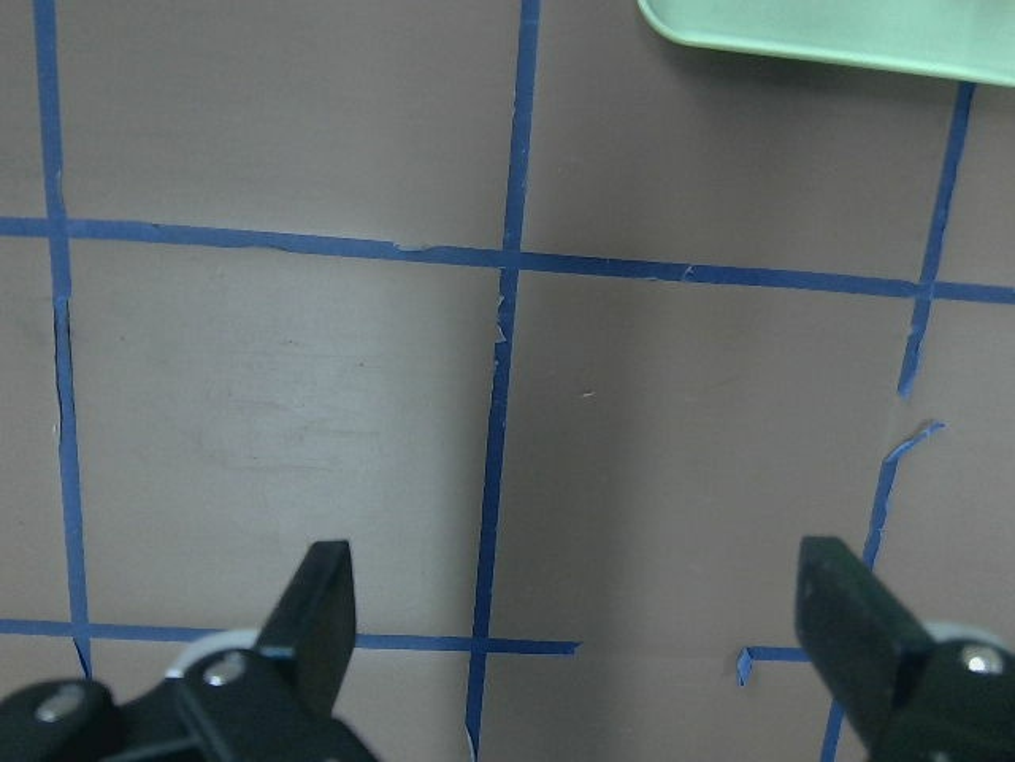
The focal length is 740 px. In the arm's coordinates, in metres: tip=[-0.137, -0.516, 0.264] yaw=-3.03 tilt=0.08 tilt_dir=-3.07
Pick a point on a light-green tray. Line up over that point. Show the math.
Light-green tray: at (936, 38)
Going straight down, the gripper lands at: (513, 349)
Error right in the image ≈ 0.228 m
Error up in the image ≈ 0.162 m
Image right, in the arm's axes = (cos(yaw), sin(yaw)) = (cos(-3.03), sin(-3.03)) = (-0.994, -0.111)
Image up, in the arm's axes = (-sin(yaw), cos(yaw)) = (0.111, -0.994)
Move = error right × image right + error up × image up = 0.228 × (-0.994, -0.111) + 0.162 × (0.111, -0.994) = (-0.209, -0.186) m
Target = tip + move = (-0.137, -0.516) + (-0.209, -0.186) = (-0.346, -0.702) m
Length of the move = √((-0.209)² + (-0.186)²) = 0.280 m
Lined up before moving (within 0.02 m)? 0.280 ≥ 0.02, so no
